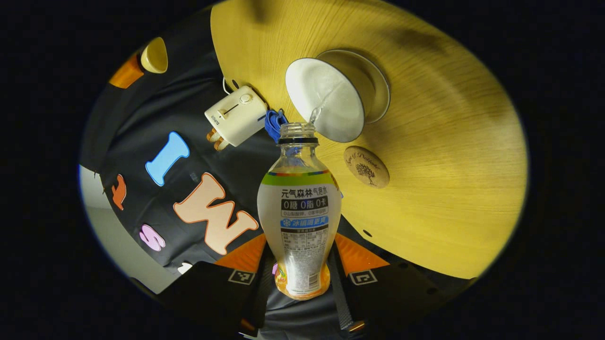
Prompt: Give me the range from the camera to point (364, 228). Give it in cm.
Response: 53.5 cm

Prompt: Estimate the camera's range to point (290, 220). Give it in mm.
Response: 74 mm

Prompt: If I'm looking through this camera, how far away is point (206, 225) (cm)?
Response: 54.7 cm

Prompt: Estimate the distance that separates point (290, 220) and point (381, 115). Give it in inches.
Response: 4.7 in

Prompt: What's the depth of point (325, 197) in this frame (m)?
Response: 0.081 m

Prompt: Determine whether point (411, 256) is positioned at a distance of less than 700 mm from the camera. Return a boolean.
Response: True

